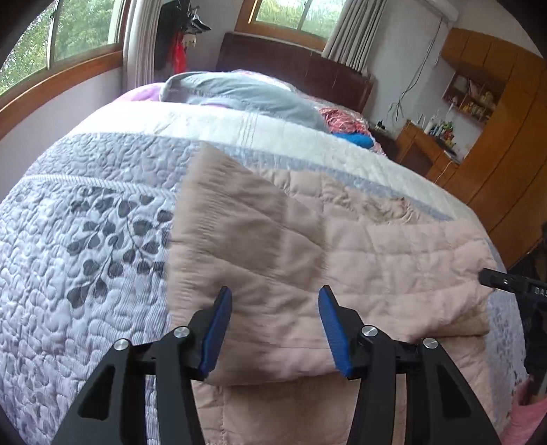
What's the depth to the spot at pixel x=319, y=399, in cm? About 13.6 centimeters from the camera.
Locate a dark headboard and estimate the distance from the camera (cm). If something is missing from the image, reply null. x=293, y=67, 193.7 centimeters
